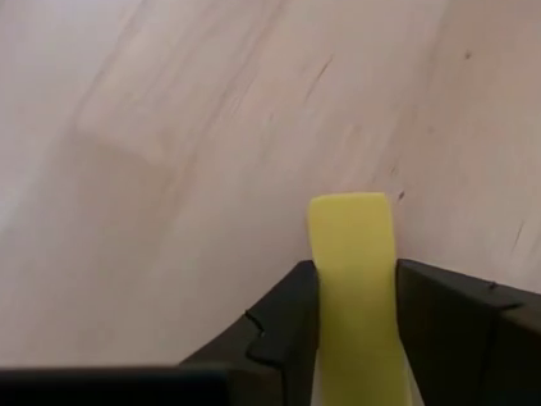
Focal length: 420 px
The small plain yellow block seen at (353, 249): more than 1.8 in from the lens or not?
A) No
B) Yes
B

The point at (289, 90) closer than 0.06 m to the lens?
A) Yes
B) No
B

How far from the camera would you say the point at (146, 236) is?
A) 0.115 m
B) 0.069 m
A

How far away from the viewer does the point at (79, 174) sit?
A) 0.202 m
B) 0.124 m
B

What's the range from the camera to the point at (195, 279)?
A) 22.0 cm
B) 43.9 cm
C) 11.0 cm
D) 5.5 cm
C

